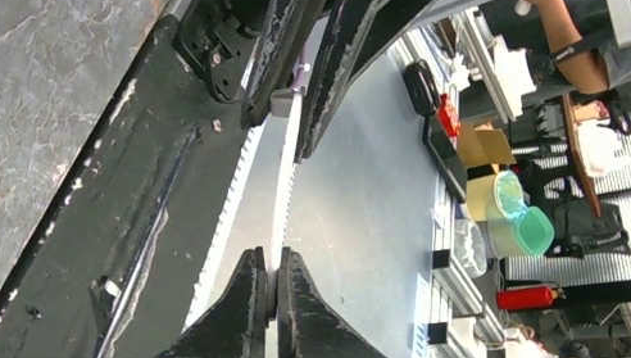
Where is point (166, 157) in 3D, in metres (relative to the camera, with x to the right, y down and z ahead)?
(-0.106, -0.015, 0.384)

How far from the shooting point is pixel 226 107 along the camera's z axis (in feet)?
1.48

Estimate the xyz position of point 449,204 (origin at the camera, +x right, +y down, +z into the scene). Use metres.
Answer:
(0.220, 0.043, 0.931)

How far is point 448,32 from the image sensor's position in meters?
1.08

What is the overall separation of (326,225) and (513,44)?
3.565 ft

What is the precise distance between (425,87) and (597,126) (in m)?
2.66

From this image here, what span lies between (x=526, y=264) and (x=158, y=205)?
13.386 ft

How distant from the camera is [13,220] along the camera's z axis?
28.0 centimetres

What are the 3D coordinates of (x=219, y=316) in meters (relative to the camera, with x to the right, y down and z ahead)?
(-0.017, 0.024, 0.094)

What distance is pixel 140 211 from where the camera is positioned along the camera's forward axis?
35.4cm

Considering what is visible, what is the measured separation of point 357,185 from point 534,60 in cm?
96.7

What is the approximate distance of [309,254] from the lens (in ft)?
1.73

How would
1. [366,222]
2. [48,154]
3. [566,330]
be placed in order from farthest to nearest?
[566,330], [366,222], [48,154]

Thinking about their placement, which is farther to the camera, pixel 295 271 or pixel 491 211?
pixel 491 211

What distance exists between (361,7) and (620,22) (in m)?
0.90

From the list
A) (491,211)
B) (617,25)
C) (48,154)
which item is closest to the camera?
(48,154)

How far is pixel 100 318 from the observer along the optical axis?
0.31m

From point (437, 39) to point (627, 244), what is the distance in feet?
11.41

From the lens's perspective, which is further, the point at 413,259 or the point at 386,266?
the point at 413,259

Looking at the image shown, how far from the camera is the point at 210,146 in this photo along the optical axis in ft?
1.40

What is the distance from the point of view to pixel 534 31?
1402 mm

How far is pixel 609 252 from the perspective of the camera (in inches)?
152.57

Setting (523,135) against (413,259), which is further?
(523,135)
